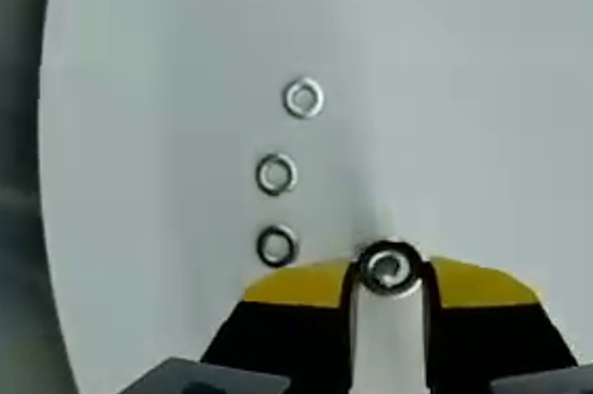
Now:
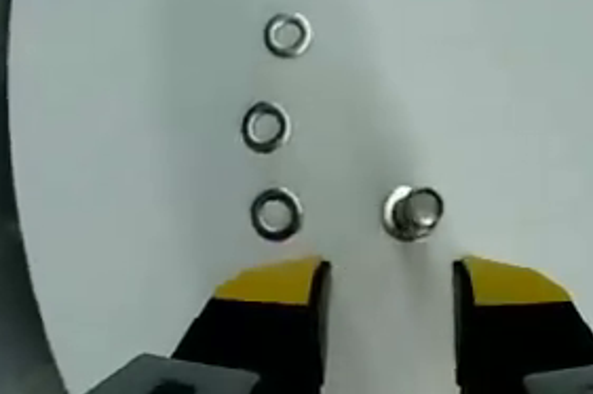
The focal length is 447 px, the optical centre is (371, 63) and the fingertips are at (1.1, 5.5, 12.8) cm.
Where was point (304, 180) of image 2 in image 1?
[304, 222]
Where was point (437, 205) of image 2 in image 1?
[411, 258]
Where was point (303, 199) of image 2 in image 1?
[300, 237]
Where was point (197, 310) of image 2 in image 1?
[225, 314]
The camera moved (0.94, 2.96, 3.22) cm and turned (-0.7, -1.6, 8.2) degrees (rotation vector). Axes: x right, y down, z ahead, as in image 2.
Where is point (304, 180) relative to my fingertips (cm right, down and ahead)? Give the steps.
In image 1: (304, 222)
Lens distortion: too large to triangulate
Depth by eye ≈ 15.9 cm
Right of the camera ≈ -2.5 cm
Down from the camera ≈ 4.3 cm
From the fingertips = (right, down, depth) - fingertips = (-2.5, 4.3, 15.9) - (1.1, 5.5, 12.8) = (-3.6, -1.2, 3.1) cm
Would closing now pinch that exact spot? no
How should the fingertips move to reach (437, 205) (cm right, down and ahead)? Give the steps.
In image 1: (411, 258)
Lens distortion: too large to triangulate
Depth by eye ≈ 15.4 cm
Right of the camera ≈ 2.4 cm
Down from the camera ≈ 5.1 cm
From the fingertips = (right, down, depth) - fingertips = (2.4, 5.1, 15.4) - (1.1, 5.5, 12.8) = (1.3, -0.4, 2.6) cm
Would closing now pinch that exact spot? no
